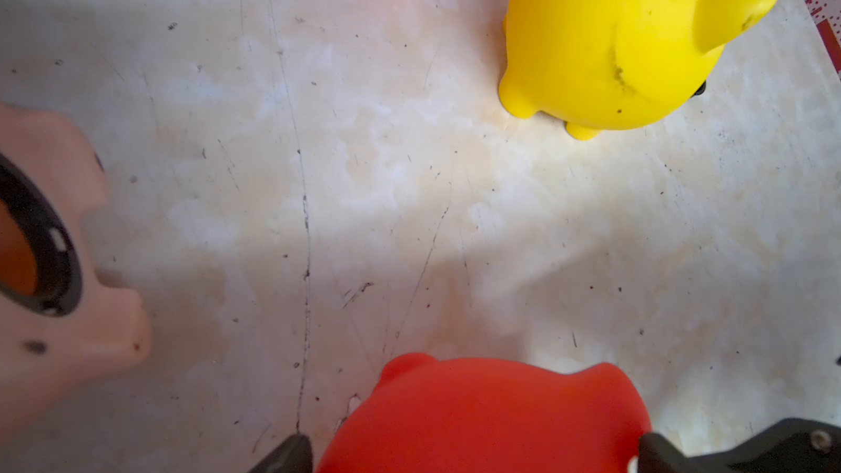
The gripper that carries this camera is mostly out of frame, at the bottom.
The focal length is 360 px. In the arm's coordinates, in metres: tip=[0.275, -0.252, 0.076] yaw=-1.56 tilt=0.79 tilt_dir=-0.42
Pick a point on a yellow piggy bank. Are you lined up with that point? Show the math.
Yellow piggy bank: pixel (626, 16)
Going straight down, the gripper lands at: (472, 454)
Gap right in the picture ≈ 0.070 m
Gap up in the picture ≈ 0.154 m
Picture right, in the arm's axes = (cos(yaw), sin(yaw)) = (cos(-1.56), sin(-1.56)) = (0.011, -1.000)
Picture up, in the arm's axes = (-sin(yaw), cos(yaw)) = (1.000, 0.011)
Move = gap right × picture right + gap up × picture up = 0.070 × (0.011, -1.000) + 0.154 × (1.000, 0.011) = (0.155, -0.068) m
New position = tip + move = (0.275, -0.252) + (0.155, -0.068) = (0.430, -0.320) m
Length of the move = √(0.155² + (-0.068)²) = 0.169 m
Lined up (within 0.02 m)? 0.169 ≥ 0.02, so no
